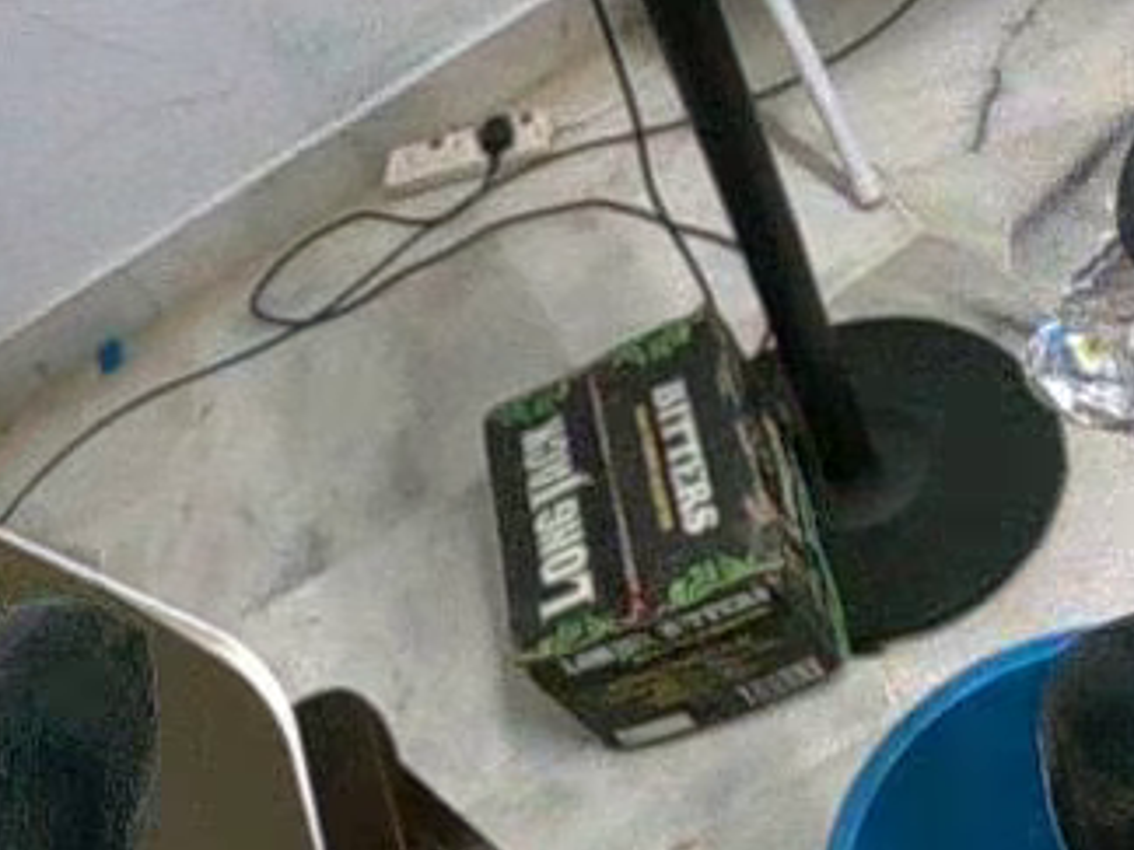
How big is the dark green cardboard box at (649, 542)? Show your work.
Physical span ≈ 25.0 cm
Edge pixels: (592, 369), (709, 720)
Span in pixels = √((709 − 592)² + (720 − 369)²) = 370 px
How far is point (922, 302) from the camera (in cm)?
107.1
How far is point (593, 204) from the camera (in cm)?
127.2
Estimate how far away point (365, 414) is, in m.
1.25
